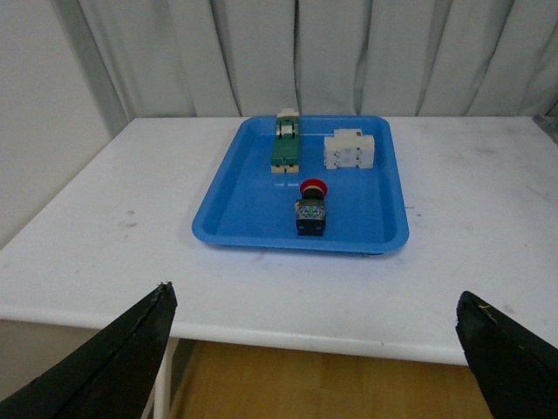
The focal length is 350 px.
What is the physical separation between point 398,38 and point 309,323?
1.604ft

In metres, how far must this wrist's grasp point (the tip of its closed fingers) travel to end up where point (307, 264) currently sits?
0.332

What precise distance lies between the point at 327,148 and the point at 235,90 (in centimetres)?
25.6

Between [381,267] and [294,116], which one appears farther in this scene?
[294,116]

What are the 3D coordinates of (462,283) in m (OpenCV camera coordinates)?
(0.207, 0.077, 0.389)

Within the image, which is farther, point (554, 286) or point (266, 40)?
point (266, 40)

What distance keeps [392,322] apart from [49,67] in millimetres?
645

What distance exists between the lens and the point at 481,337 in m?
0.087

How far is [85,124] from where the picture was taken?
65.1cm

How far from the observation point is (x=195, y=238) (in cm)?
48.1

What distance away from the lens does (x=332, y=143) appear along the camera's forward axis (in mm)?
561

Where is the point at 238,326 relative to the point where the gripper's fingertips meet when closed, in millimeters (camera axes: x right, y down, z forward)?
(-51, 96, 266)

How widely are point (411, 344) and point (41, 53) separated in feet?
2.215

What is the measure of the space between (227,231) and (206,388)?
620mm

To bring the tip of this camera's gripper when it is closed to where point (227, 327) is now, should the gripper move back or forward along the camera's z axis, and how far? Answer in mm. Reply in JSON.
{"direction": "forward", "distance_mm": 265}

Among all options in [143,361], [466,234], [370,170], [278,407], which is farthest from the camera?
[278,407]

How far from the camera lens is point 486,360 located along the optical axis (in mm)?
85

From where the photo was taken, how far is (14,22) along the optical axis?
510 millimetres

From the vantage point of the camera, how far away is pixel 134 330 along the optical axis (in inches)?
3.08

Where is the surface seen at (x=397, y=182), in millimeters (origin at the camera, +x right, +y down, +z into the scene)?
(166, -46, 486)

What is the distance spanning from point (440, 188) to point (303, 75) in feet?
1.044

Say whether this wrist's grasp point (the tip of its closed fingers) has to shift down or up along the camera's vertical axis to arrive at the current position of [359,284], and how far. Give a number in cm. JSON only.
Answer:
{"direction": "down", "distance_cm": 5.8}

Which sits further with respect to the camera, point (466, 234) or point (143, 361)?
point (466, 234)

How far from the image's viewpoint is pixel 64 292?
425 mm

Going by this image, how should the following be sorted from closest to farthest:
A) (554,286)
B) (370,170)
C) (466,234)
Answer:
(554,286), (466,234), (370,170)

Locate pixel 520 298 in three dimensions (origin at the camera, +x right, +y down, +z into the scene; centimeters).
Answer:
(25.8, 9.0, 36.7)

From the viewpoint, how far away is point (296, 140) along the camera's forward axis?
59.6 centimetres
